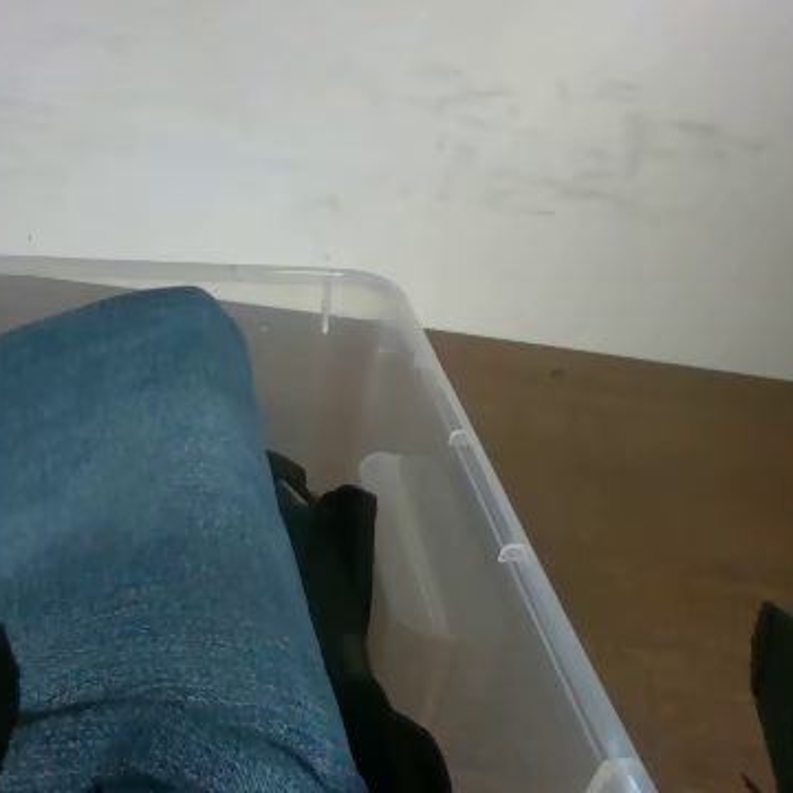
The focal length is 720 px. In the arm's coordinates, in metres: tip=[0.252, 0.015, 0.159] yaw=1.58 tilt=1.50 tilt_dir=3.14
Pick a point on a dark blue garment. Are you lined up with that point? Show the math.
Dark blue garment: pixel (131, 529)
Where the gripper would land, going straight down: below the image
Error right in the image ≈ -0.046 m
Error up in the image ≈ 0.059 m
Image right, in the arm's axes = (cos(yaw), sin(yaw)) = (cos(1.58), sin(1.58)) = (-0.009, 1.000)
Image up, in the arm's axes = (-sin(yaw), cos(yaw)) = (-1.000, -0.009)
Move = error right × image right + error up × image up = -0.046 × (-0.009, 1.000) + 0.059 × (-1.000, -0.009) = (-0.059, -0.047) m
New position = tip + move = (0.252, 0.015) + (-0.059, -0.047) = (0.193, -0.032) m
Length of the move = √((-0.059)² + (-0.047)²) = 0.075 m
Lined up (within 0.02 m)? 0.075 ≥ 0.02, so no
